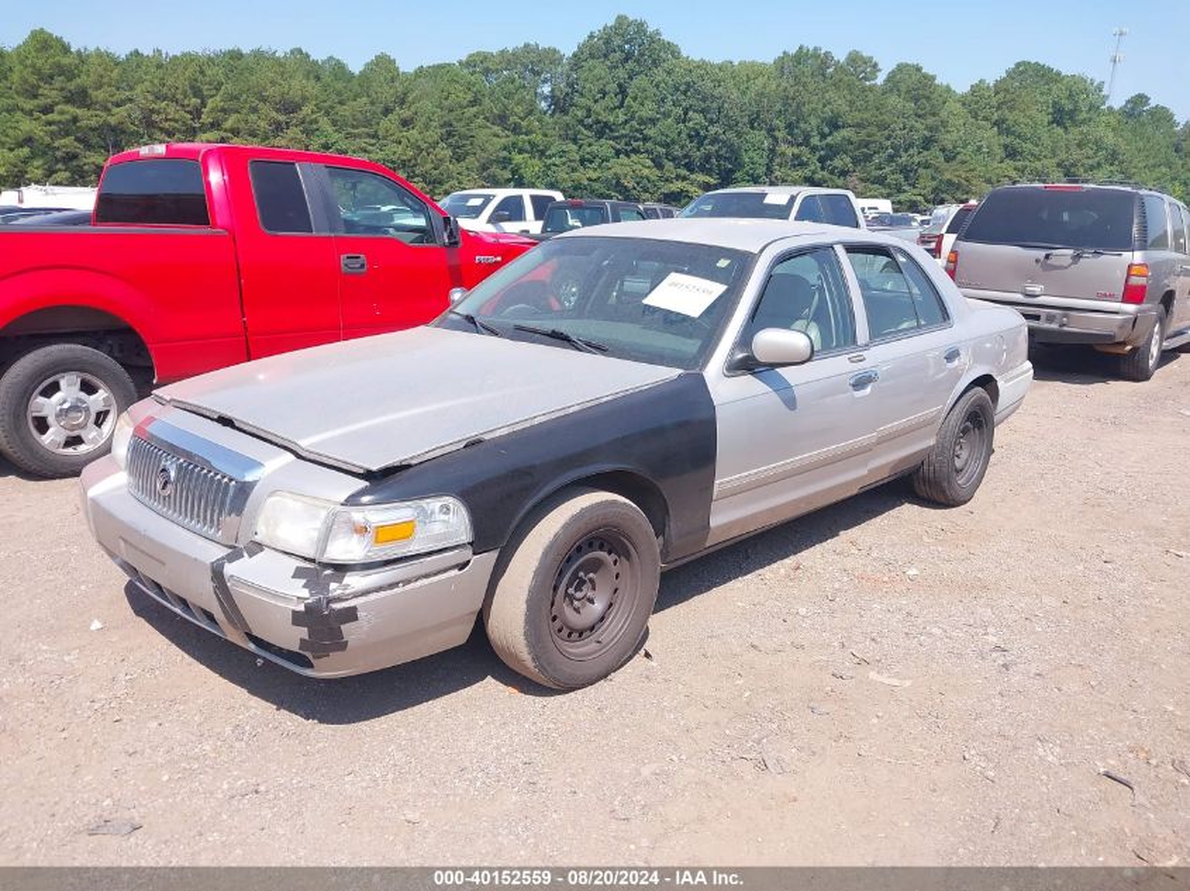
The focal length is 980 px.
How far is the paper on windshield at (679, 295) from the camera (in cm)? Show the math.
Edge pixels: (642, 302), (727, 287)
Actual span ≈ 38.3 cm
Span in pixels = sqrt((727 - 642)^2 + (302 - 287)^2) = 86 px
Distance from the camera = focal length * actual span / span in pixels = 980 * 38.3 / 86 = 436.4 cm
